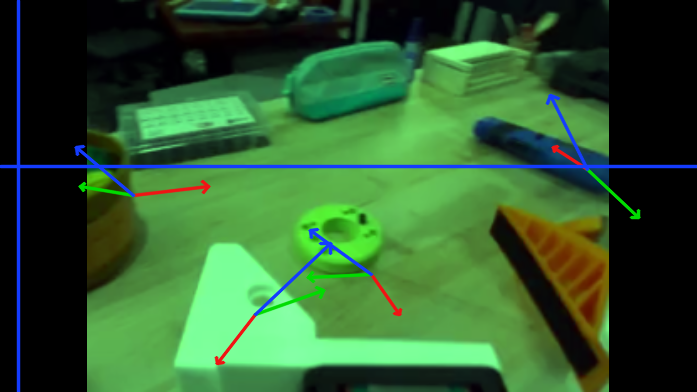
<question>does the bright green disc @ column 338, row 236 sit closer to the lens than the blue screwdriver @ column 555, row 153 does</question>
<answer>yep</answer>
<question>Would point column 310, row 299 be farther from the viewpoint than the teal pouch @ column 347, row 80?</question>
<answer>nope</answer>
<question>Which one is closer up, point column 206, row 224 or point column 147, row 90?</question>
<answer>point column 206, row 224</answer>
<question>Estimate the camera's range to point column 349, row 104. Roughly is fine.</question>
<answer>26 inches</answer>
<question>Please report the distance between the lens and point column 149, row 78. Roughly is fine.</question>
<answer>113 inches</answer>
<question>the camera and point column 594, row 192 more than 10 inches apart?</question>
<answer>yep</answer>
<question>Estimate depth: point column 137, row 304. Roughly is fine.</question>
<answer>13 inches</answer>
